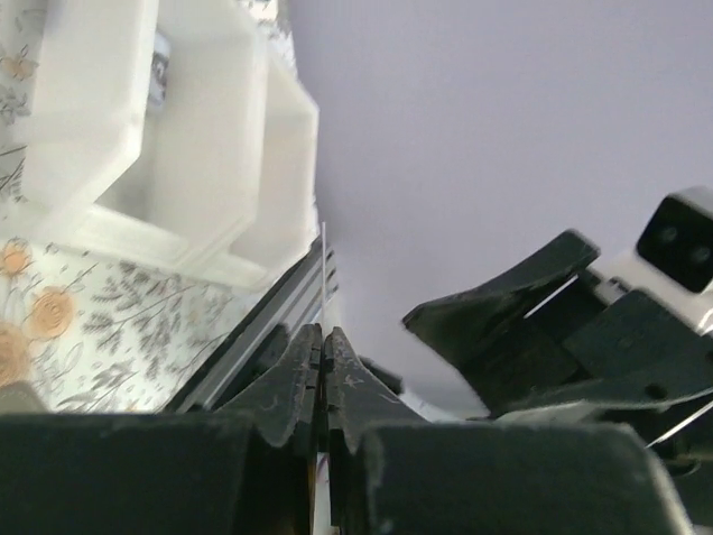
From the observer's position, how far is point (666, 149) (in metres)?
0.581

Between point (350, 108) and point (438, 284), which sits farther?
point (438, 284)

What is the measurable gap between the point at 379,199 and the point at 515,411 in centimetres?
53.5

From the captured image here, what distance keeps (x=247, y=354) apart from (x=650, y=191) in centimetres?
51.6

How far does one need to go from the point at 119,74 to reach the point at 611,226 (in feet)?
1.973

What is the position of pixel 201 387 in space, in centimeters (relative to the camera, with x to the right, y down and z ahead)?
(-13.5, 10.4, 40.9)

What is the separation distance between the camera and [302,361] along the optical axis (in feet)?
0.352

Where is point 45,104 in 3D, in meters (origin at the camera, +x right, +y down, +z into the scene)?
(-0.166, -0.087, 0.246)

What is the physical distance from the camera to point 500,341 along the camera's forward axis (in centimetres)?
27.0

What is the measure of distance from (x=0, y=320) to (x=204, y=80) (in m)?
0.208

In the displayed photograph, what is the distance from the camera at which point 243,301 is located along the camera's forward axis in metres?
0.482

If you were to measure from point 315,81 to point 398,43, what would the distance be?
0.385 feet

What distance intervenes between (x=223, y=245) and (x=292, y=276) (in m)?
0.275

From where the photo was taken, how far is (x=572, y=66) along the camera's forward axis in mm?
571

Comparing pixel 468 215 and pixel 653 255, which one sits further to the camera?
pixel 468 215

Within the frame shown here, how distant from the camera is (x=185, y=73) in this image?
347 mm

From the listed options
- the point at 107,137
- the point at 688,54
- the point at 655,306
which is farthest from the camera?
the point at 688,54

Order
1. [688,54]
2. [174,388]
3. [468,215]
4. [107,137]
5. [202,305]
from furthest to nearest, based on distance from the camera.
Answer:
[468,215] > [688,54] > [202,305] > [174,388] > [107,137]

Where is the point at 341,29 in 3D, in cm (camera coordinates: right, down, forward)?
(-2.0, -30.0, 60.8)

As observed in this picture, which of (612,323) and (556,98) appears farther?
(556,98)

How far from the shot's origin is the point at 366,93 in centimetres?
63.7

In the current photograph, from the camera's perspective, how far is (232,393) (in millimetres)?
444

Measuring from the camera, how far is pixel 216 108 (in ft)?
1.105
